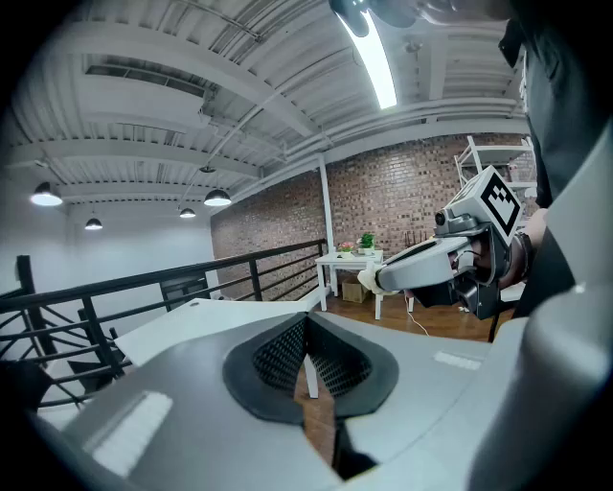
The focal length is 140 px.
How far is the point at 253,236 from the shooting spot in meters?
3.928

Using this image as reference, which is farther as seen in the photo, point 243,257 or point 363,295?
point 363,295

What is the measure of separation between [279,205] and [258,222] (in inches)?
34.73

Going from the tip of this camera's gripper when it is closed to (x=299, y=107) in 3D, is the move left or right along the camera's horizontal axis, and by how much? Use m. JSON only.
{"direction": "left", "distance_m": 0.115}

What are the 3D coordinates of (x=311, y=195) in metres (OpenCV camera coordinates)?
(0.102, -0.936, 2.787)

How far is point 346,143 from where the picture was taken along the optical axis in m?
2.233

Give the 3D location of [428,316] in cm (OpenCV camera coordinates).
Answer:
(147.9, 90.7, 133.1)

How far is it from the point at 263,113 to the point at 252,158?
4.708 feet

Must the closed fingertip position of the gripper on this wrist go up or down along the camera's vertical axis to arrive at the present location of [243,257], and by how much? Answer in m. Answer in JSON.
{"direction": "down", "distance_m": 0.094}

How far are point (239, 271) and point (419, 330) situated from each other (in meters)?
4.775

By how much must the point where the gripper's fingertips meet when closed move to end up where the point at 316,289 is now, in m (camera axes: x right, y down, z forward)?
(0.156, 0.724, 2.217)

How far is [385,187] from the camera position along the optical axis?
202.7 centimetres

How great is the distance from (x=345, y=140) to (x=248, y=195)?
2.938 metres

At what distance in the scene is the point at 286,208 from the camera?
3.167 meters

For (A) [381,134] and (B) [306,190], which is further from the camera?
(B) [306,190]

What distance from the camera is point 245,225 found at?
4.086 metres

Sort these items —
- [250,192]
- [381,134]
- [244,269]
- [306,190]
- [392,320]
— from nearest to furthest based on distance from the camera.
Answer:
[392,320] → [381,134] → [306,190] → [250,192] → [244,269]

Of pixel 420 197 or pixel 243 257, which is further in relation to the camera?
pixel 420 197

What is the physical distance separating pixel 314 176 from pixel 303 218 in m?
0.861

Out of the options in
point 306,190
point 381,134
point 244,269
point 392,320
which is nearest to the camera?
point 392,320

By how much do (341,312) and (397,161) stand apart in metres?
2.416

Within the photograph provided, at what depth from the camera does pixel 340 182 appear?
2432mm

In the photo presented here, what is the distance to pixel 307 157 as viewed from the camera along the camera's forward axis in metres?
2.560

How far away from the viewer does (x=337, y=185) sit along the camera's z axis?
2471 mm

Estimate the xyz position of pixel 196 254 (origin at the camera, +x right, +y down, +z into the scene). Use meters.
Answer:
(-4.307, 0.485, 4.878)

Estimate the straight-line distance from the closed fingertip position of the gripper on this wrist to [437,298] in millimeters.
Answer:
141

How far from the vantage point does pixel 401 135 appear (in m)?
1.723
